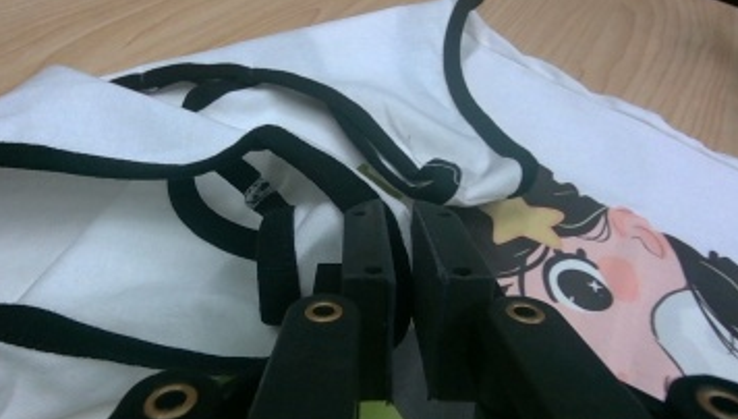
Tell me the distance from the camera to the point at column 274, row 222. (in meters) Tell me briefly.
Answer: 0.109 m, roughly.
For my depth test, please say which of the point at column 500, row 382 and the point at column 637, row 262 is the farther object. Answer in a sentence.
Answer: The point at column 637, row 262 is the more distant one.
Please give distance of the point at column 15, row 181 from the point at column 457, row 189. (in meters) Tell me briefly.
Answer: Best guess: 0.148 m.
